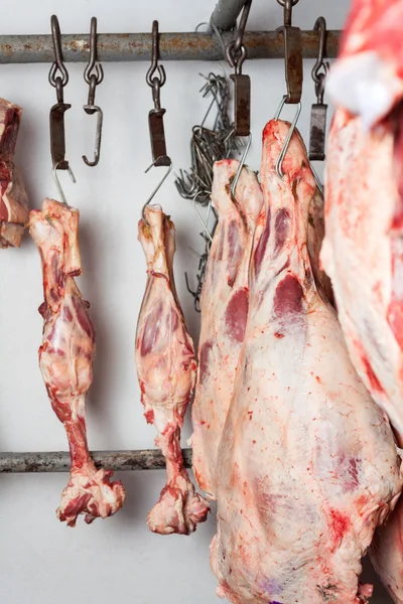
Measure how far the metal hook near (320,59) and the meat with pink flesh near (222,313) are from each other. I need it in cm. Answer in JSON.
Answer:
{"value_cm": 37}
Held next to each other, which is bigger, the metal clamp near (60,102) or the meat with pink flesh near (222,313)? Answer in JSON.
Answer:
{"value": "meat with pink flesh"}
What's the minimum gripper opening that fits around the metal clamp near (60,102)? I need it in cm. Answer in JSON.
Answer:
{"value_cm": 3}
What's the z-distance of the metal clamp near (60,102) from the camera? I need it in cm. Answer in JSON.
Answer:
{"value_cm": 178}
